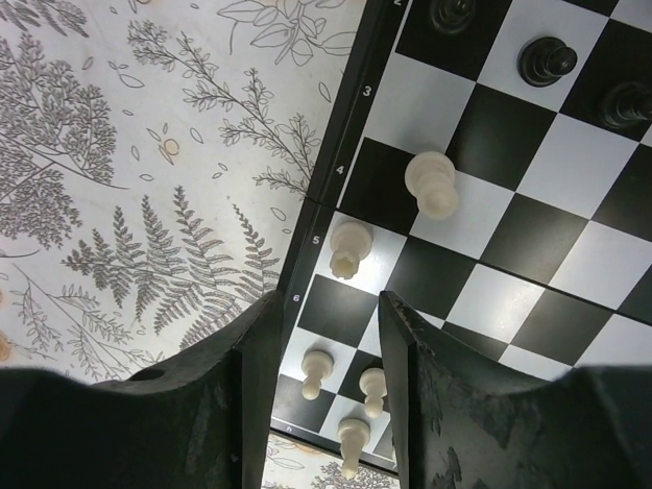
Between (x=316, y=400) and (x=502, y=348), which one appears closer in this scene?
(x=502, y=348)

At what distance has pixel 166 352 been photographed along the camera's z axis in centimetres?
24.1

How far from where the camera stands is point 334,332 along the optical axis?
19.7cm

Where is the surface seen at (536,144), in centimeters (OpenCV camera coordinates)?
(7.9, -3.7, 15.0)

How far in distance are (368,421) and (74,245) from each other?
0.185 m

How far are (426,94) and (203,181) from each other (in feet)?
0.356

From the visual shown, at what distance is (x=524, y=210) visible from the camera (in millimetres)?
160

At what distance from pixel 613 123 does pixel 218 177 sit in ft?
0.527

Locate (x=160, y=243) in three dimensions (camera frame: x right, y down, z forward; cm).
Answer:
(-8.6, -0.1, 21.3)

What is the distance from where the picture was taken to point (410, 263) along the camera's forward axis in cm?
17.7

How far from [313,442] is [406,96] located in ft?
0.615

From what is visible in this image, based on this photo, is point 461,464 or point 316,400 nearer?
point 461,464

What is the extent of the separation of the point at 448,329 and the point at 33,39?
22.7cm

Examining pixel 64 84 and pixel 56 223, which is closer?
pixel 64 84

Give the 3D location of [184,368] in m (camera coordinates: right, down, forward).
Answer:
(-0.028, 0.024, 0.080)

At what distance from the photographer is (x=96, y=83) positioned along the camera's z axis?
0.186 m

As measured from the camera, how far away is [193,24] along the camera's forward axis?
0.556 feet

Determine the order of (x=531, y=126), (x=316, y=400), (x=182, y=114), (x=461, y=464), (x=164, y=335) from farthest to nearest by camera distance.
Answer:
(x=164, y=335), (x=316, y=400), (x=182, y=114), (x=531, y=126), (x=461, y=464)

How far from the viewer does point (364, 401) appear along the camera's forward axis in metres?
0.192

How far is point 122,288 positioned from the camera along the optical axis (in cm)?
22.8

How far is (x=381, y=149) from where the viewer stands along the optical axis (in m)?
0.161

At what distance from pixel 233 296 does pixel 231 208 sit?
50mm

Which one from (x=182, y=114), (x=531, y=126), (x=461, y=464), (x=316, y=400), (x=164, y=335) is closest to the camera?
(x=461, y=464)
